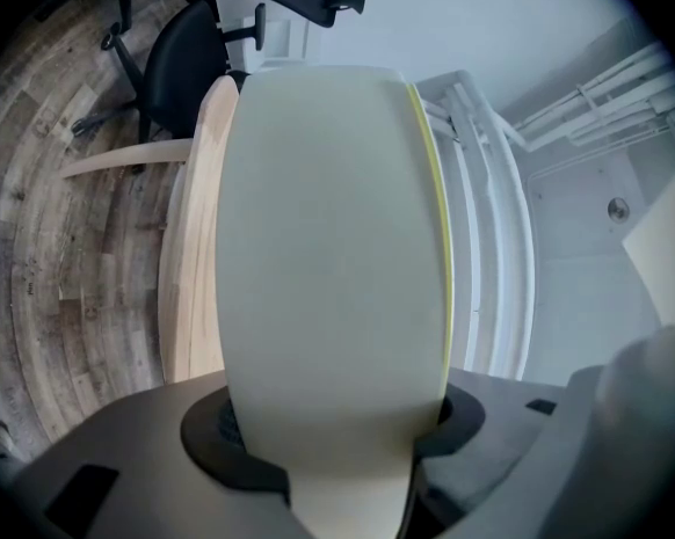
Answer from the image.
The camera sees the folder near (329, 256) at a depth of 2.3 inches.
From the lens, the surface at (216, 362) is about 11.0 inches away.
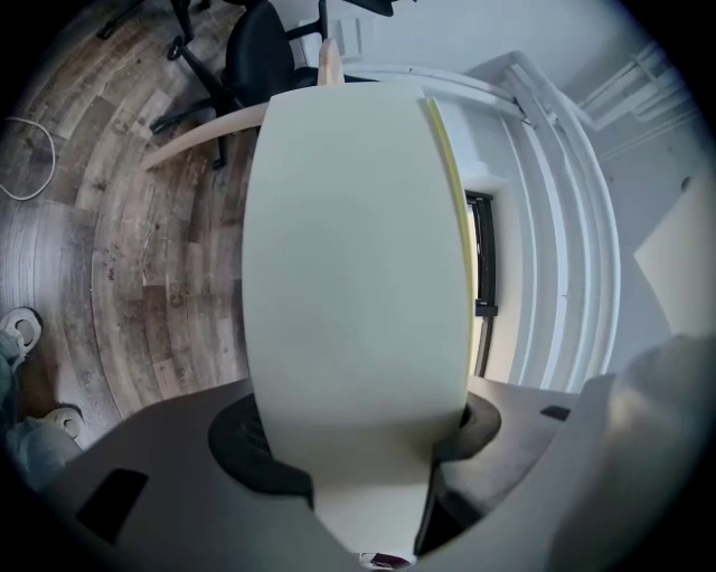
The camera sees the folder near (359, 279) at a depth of 2.3 inches.
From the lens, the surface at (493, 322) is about 42.2 inches away.
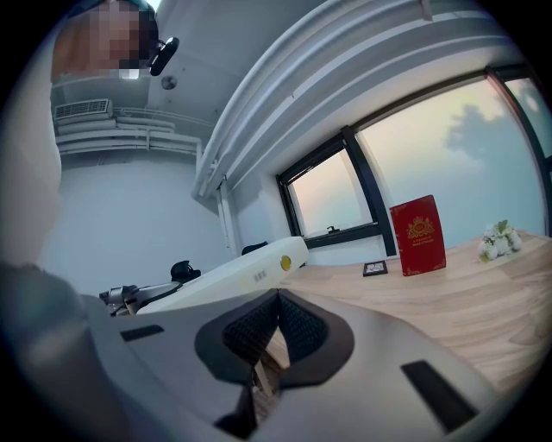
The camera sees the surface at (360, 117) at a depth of 30.9 inches.
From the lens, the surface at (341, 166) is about 41.2 inches away.
